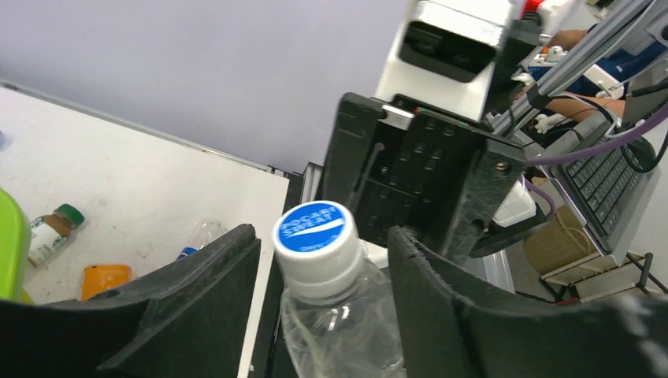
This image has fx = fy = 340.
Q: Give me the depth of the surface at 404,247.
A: ~0.113 metres.
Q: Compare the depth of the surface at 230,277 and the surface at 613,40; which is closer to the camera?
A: The surface at 230,277.
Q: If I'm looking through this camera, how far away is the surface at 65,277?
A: ~0.518 metres.
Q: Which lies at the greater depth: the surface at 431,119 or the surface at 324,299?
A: The surface at 431,119.
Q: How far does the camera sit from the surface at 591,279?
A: ~1.961 metres.
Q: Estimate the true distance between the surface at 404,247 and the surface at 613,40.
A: ~0.587 metres.
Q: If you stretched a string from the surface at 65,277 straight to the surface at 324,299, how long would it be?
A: ~0.576 metres.
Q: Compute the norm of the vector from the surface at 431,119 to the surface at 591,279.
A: ~2.372 metres.
